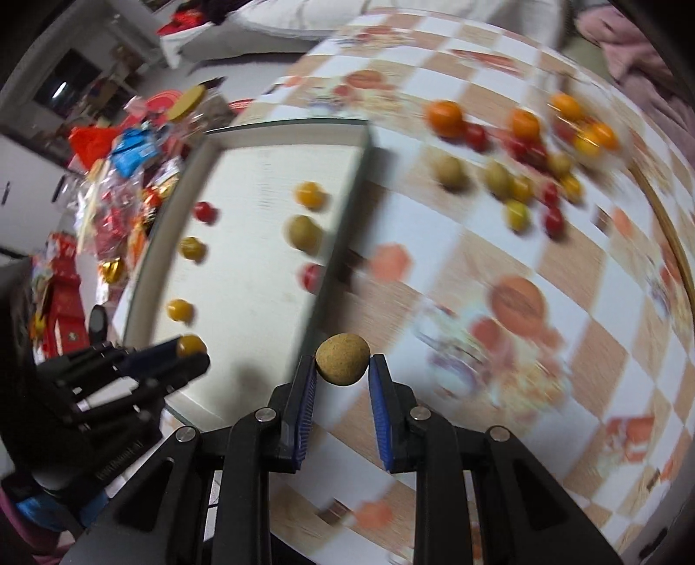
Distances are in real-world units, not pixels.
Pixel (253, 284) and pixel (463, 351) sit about 7.0 in from each other.
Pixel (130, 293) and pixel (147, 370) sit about 8.6 in from each other.
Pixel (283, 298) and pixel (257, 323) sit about 1.2 in from each other.
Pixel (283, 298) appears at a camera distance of 8.4 in.
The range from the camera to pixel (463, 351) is 6.8 in.
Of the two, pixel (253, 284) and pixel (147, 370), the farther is pixel (253, 284).
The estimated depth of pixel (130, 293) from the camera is 11.2 in.
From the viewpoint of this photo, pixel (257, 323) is 8.4 in away.
